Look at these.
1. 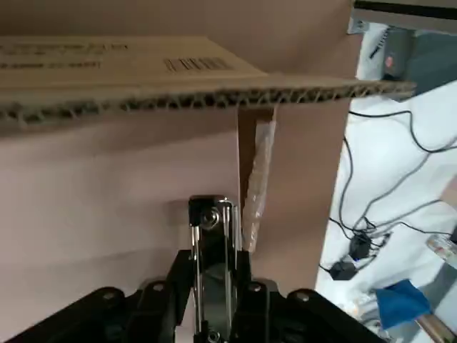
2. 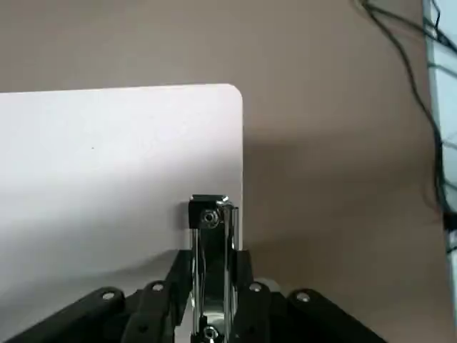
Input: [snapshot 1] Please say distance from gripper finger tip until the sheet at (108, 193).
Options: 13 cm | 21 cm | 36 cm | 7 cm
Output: 7 cm
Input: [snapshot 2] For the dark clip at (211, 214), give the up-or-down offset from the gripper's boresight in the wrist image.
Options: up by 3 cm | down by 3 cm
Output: up by 3 cm
